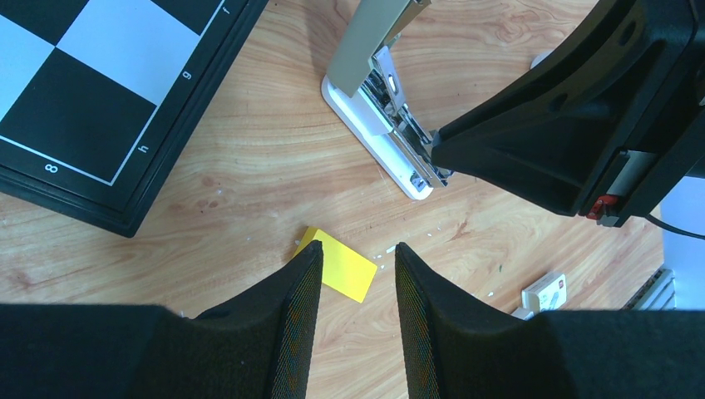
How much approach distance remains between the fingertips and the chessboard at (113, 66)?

About 4.2 cm

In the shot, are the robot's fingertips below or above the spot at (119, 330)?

Above

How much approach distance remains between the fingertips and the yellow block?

About 2.3 cm

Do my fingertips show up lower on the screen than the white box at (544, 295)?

No

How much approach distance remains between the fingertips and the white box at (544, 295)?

About 7.0 cm

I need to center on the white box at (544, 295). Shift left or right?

Right

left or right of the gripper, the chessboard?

Left

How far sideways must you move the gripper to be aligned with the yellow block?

Left by 0.6 cm

